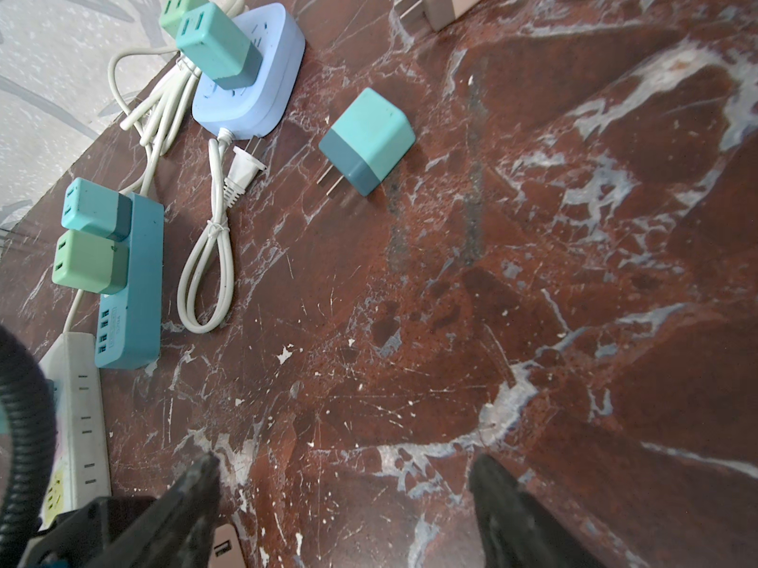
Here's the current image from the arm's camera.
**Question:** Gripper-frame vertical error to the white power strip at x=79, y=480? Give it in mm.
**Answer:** down by 172

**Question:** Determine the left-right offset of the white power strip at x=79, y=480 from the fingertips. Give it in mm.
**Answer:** left by 219

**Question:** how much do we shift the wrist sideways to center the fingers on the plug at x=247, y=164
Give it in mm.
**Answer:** left by 72

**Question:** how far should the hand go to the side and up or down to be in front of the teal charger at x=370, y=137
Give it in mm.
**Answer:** right by 20; up by 76

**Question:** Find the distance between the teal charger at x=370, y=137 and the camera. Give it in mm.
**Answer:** 185

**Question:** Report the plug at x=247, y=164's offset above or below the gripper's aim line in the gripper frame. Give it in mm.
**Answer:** up by 53

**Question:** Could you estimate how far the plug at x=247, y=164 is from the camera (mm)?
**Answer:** 258

